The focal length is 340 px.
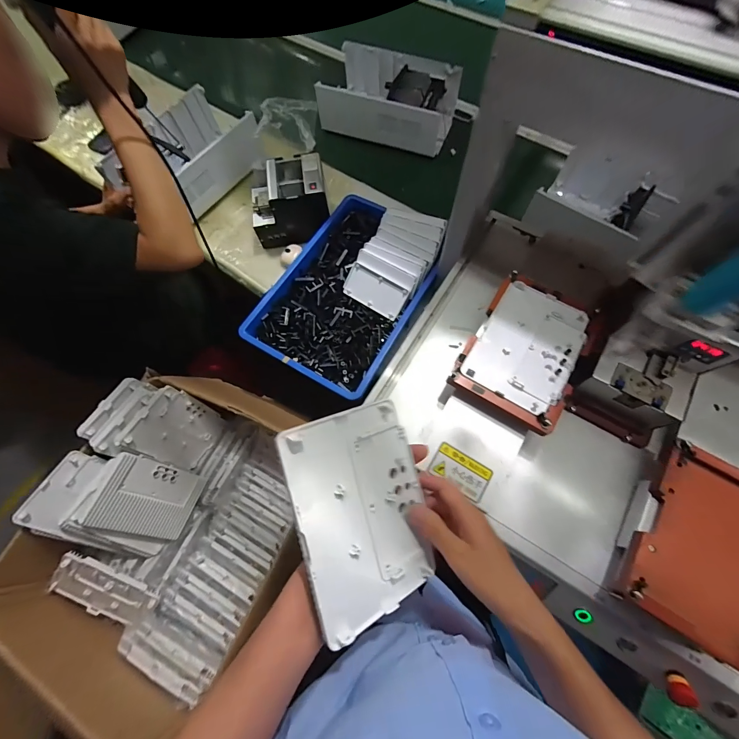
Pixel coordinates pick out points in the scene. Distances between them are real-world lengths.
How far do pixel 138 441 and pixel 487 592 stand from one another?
63.7cm

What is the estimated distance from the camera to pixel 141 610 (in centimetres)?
65.0

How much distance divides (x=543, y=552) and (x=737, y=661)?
0.203 metres

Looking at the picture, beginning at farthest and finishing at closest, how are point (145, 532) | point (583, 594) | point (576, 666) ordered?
point (145, 532) > point (583, 594) > point (576, 666)

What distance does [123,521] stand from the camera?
0.635 metres

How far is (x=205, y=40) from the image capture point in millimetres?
1218

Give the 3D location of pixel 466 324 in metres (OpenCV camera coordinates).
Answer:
(0.169, -0.078, 0.592)

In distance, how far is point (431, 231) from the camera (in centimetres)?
72.3

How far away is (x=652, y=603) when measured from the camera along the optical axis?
0.393 m

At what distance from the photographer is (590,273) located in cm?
58.3

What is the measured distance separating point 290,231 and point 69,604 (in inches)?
35.48

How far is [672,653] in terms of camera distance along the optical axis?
42.9 centimetres

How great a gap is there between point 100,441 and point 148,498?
14.0cm

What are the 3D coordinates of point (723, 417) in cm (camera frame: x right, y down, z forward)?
(51.8, 7.0, 49.7)

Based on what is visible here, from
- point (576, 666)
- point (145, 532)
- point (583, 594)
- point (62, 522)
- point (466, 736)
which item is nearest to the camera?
point (466, 736)

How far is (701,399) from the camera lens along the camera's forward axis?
0.510m

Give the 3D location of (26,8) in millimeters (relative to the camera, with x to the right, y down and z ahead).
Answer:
(-465, -491, 461)

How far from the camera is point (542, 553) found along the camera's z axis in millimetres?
469

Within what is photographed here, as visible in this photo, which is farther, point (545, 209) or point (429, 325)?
point (545, 209)

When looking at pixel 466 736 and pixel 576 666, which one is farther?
pixel 576 666

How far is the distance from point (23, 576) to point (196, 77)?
5.302ft

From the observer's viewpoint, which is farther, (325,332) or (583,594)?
(325,332)

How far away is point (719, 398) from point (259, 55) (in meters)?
1.769
